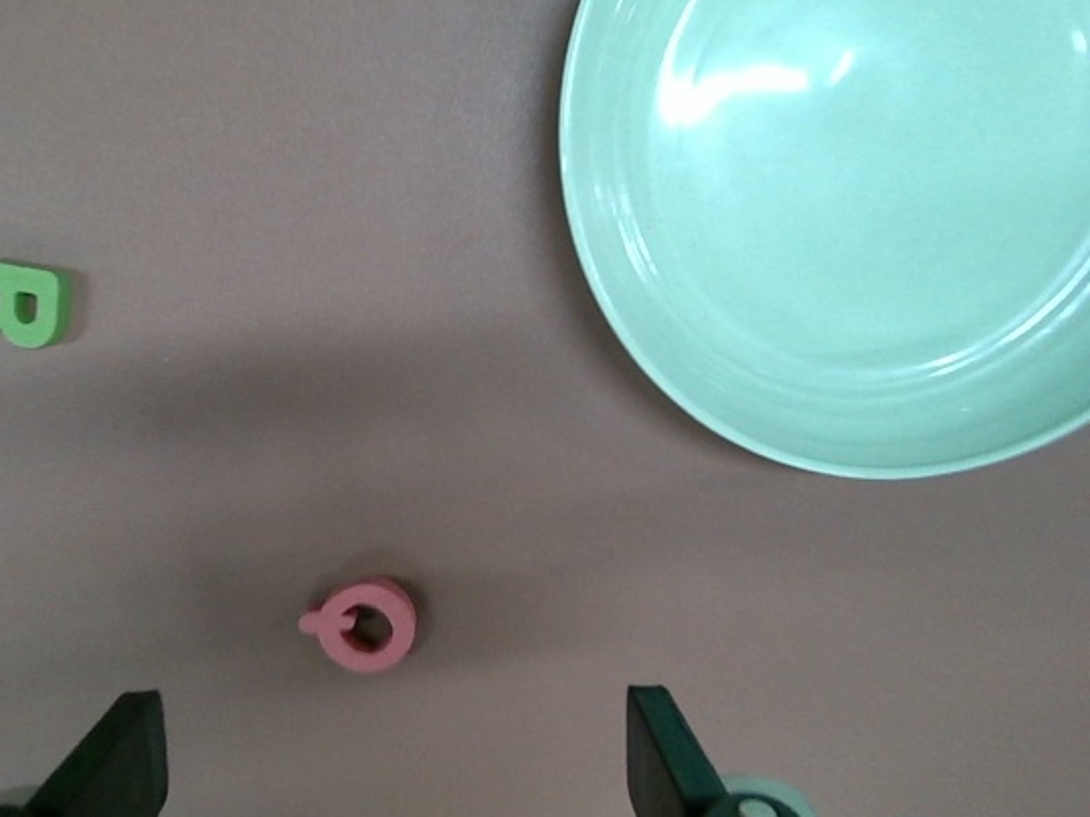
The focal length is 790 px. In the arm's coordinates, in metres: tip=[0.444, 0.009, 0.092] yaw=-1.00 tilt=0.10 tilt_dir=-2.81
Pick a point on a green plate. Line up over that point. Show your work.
Green plate: pixel (848, 211)
Going straight down, the gripper lands at: (419, 532)
Offset right in the picture ≈ 0.130 m
Offset up in the picture ≈ 0.103 m
Picture right, in the arm's axes = (cos(yaw), sin(yaw)) = (cos(-1.00), sin(-1.00)) = (0.540, -0.841)
Picture up, in the arm's axes = (-sin(yaw), cos(yaw)) = (0.841, 0.540)
Move = offset right × picture right + offset up × picture up = 0.130 × (0.540, -0.841) + 0.103 × (0.841, 0.540) = (0.157, -0.054) m
New position = tip + move = (0.444, 0.009) + (0.157, -0.054) = (0.601, -0.045) m
Distance to move = √(0.157² + (-0.054)²) = 0.166 m
Already lined up (within 0.02 m)? 0.166 ≥ 0.02, so no
